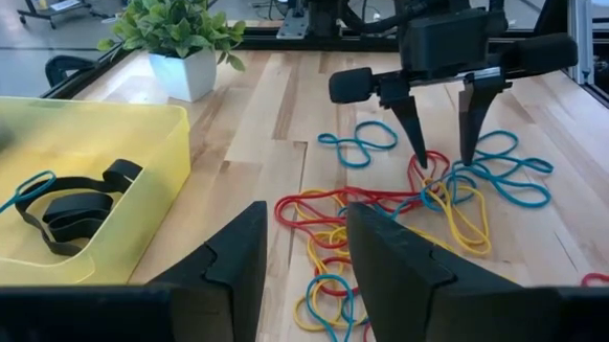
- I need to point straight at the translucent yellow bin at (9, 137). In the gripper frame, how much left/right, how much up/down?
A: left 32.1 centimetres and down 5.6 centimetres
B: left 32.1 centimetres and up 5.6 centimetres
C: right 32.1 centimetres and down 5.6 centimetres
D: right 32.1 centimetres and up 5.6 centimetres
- A
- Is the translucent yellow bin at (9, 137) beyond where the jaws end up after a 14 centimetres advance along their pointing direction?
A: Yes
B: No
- A
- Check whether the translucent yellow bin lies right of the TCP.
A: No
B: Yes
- A
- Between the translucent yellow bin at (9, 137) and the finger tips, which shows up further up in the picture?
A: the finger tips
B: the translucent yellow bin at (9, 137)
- B
